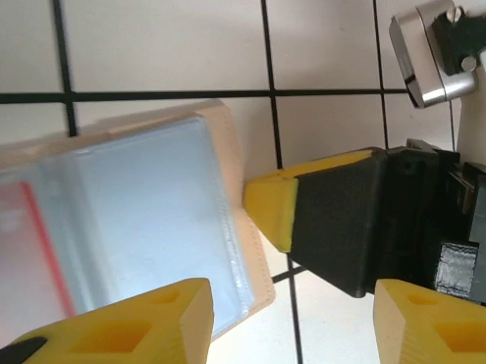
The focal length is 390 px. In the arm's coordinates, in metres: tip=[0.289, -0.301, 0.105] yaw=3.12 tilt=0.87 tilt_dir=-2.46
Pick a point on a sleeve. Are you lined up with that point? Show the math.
Sleeve: pixel (19, 250)
Going straight down, the gripper lands at: (151, 248)
Offset right in the image ≈ -0.045 m
Offset up in the image ≈ 0.005 m
Image right, in the arm's axes = (cos(yaw), sin(yaw)) = (cos(3.12), sin(3.12)) = (-1.000, 0.022)
Image up, in the arm's axes = (-sin(yaw), cos(yaw)) = (-0.022, -1.000)
Move = offset right · image right + offset up · image up = -0.045 · (-1.000, 0.022) + 0.005 · (-0.022, -1.000) = (0.045, -0.006) m
Goal = tip + move = (0.289, -0.301) + (0.045, -0.006) = (0.334, -0.307) m
Distance to move = √(0.045² + (-0.006)²) = 0.045 m
Lined up (within 0.02 m)? 0.045 ≥ 0.02, so no
